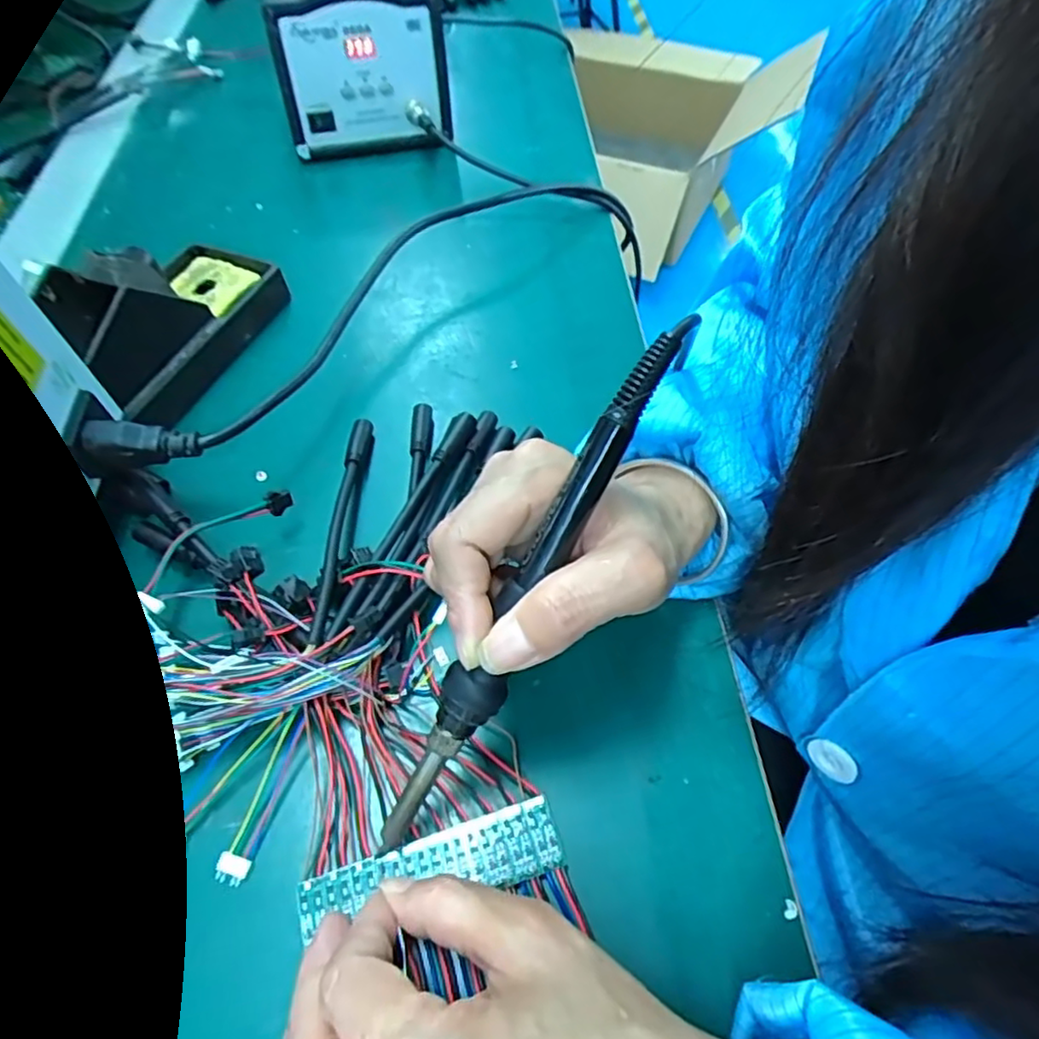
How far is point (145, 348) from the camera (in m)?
0.34
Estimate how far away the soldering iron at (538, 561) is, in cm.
22.3
